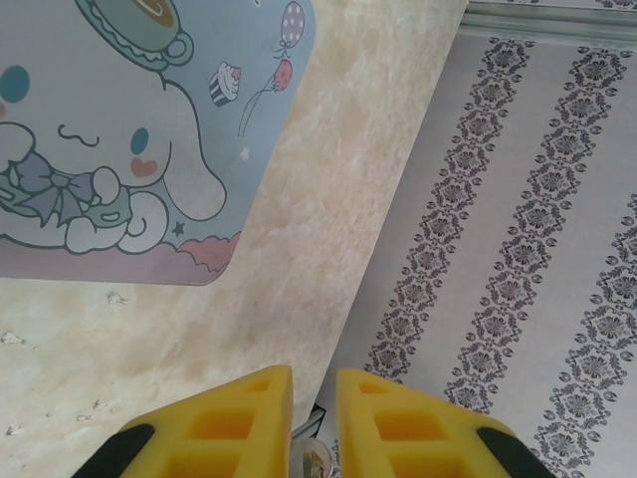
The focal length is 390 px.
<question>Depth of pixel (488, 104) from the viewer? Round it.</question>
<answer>26 inches or so.</answer>
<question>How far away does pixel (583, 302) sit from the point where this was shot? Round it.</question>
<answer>I'd say 22 inches.</answer>
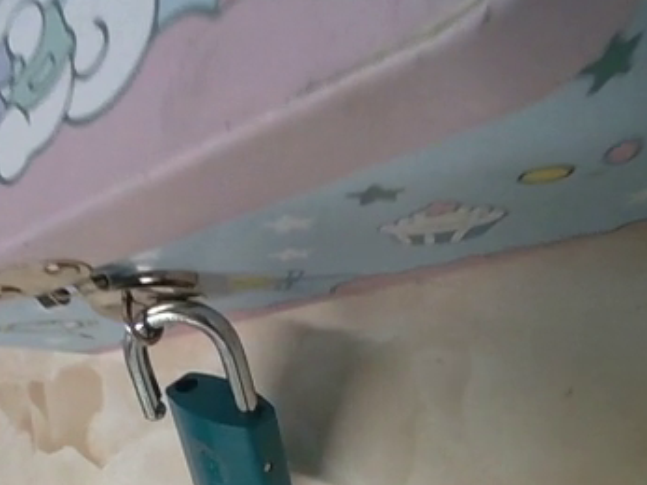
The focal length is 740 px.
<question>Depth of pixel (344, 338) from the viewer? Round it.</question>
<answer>6 inches or so.</answer>
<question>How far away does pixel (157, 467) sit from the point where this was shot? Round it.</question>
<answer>I'd say 7 inches.</answer>
